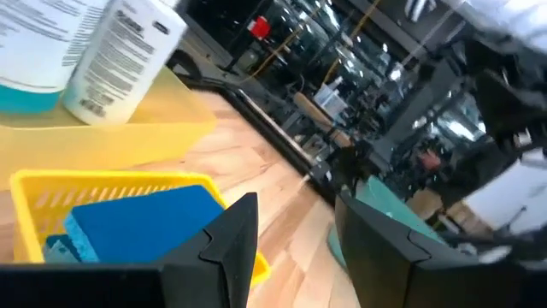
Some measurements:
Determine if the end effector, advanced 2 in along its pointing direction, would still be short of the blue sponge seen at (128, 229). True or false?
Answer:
false
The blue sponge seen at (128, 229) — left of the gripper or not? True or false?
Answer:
true
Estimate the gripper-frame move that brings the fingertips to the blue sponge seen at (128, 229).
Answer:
left by 3.7 in, down by 1.5 in and forward by 1.5 in
